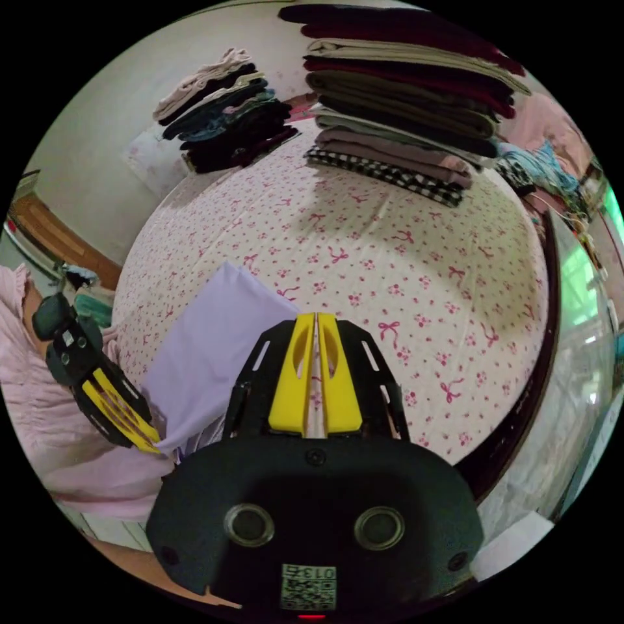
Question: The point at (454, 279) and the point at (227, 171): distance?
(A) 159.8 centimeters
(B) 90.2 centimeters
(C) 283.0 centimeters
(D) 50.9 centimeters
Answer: (B) 90.2 centimeters

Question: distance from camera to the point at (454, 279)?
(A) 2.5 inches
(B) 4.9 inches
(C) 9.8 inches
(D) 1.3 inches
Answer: (C) 9.8 inches

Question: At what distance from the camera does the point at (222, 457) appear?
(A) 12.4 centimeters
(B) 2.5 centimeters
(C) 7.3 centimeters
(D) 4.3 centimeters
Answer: (D) 4.3 centimeters

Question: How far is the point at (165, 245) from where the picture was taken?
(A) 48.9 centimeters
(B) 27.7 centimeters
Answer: (A) 48.9 centimeters

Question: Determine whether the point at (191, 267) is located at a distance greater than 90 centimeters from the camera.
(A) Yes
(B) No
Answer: (B) No

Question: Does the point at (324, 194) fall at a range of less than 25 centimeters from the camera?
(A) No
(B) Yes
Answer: (A) No

